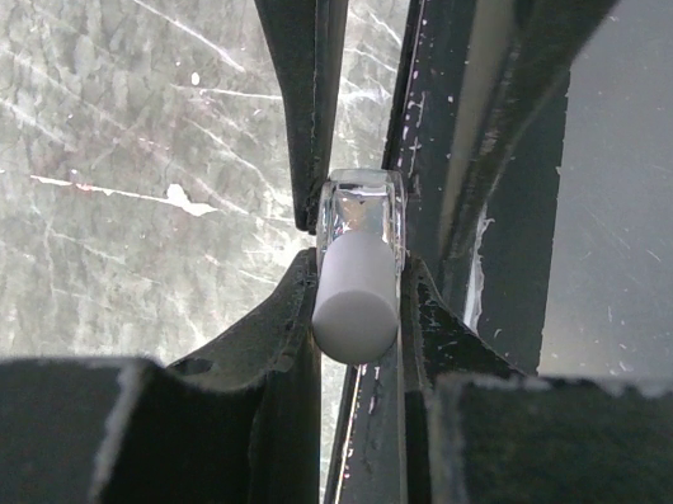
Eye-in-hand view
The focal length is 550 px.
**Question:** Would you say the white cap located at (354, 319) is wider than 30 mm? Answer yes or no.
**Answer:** No.

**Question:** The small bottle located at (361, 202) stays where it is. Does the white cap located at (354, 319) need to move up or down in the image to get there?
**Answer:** Up.

